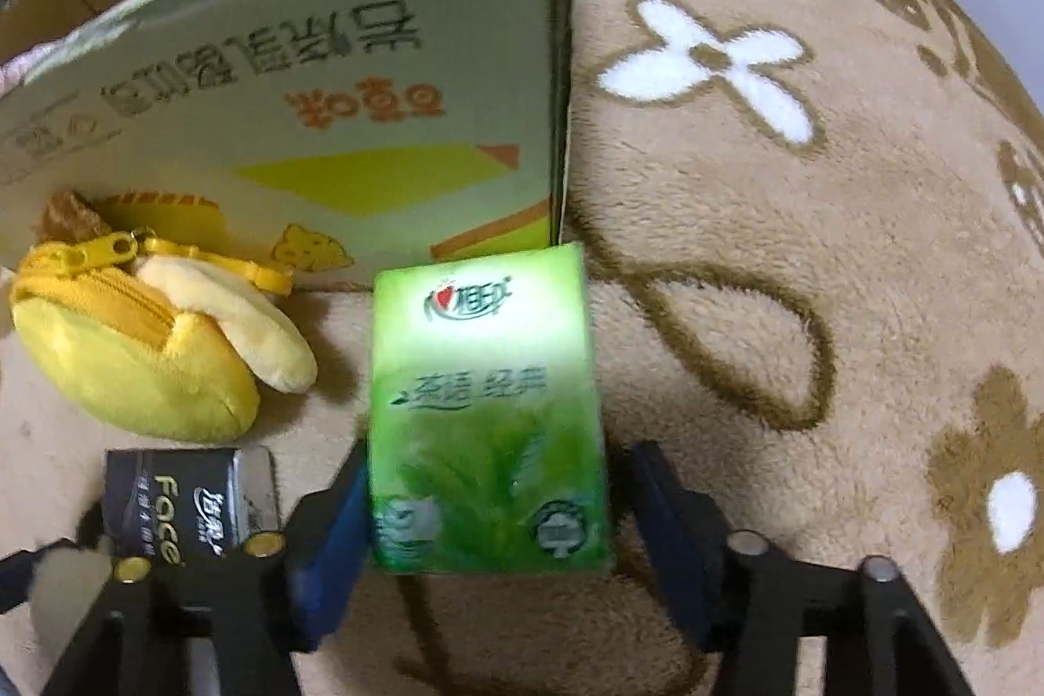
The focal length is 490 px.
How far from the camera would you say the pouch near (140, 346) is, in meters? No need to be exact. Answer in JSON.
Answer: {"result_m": 0.08}
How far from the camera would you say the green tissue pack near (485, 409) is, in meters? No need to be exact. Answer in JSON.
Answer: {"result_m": 0.10}
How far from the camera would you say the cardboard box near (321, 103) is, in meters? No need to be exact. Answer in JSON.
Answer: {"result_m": 0.06}
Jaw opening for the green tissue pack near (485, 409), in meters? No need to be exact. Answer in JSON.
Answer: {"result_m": 0.05}
